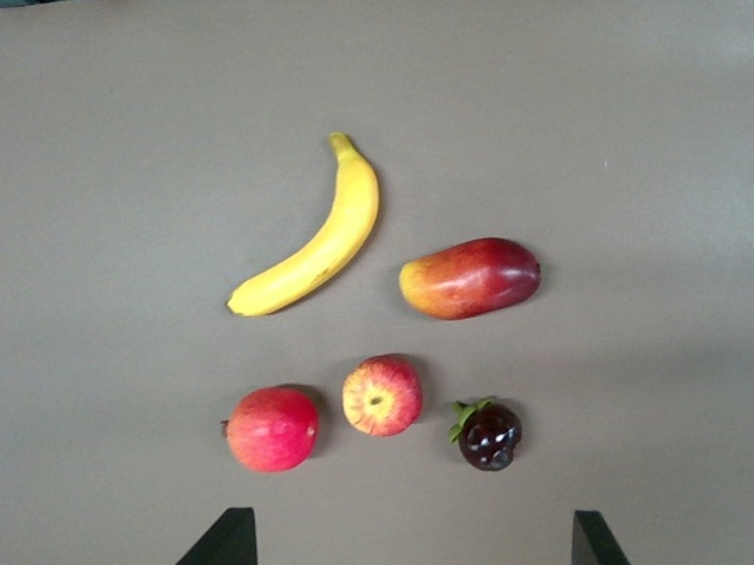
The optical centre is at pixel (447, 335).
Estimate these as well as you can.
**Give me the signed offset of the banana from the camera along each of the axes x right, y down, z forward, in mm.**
[-89, -94, 472]

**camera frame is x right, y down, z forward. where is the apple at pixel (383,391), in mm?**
[-55, 47, 457]

